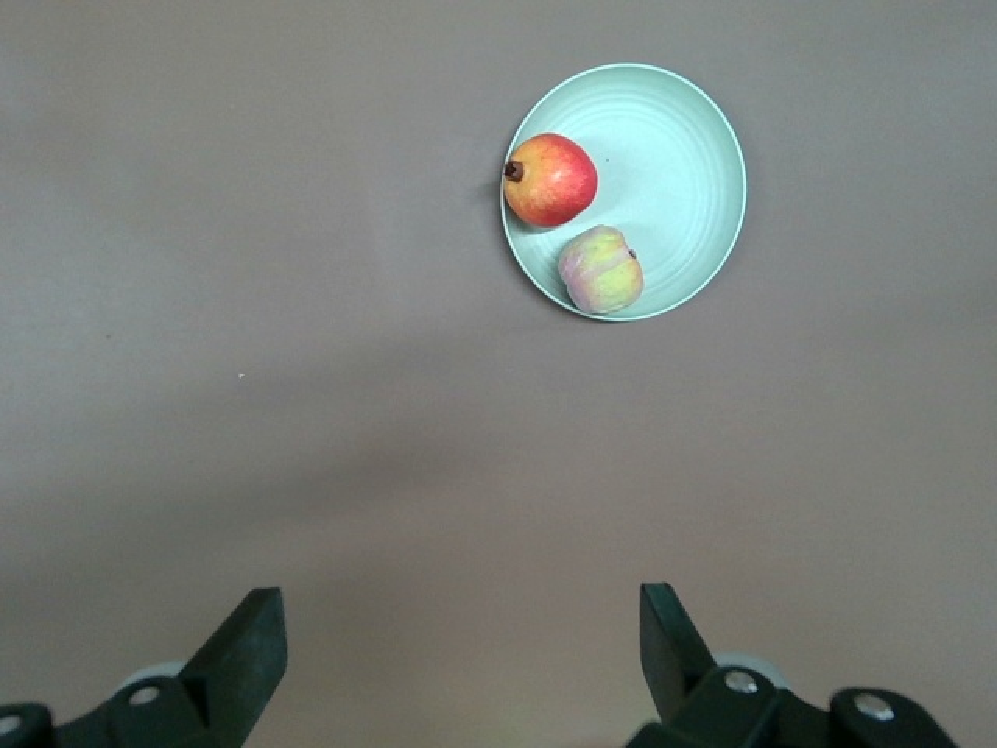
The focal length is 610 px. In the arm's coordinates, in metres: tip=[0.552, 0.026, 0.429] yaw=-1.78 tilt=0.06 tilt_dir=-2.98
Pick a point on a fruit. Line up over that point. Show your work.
Fruit: at (549, 178)
Where the gripper would land: (476, 360)
Gap right in the image: about 0.061 m
Gap up in the image: about 0.158 m
Image right, in the arm's axes = (cos(yaw), sin(yaw)) = (cos(-1.78), sin(-1.78)) = (-0.208, -0.978)
Image up, in the arm's axes = (-sin(yaw), cos(yaw)) = (0.978, -0.208)
Move = gap right * image right + gap up * image up = 0.061 * (-0.208, -0.978) + 0.158 * (0.978, -0.208) = (0.142, -0.093) m
Target = tip + move = (0.552, 0.026) + (0.142, -0.093) = (0.694, -0.067) m
Distance to move = sqrt(0.142^2 + (-0.093)^2) = 0.170 m
Lined up before the move (within 0.02 m)? 0.170 >= 0.02, so no
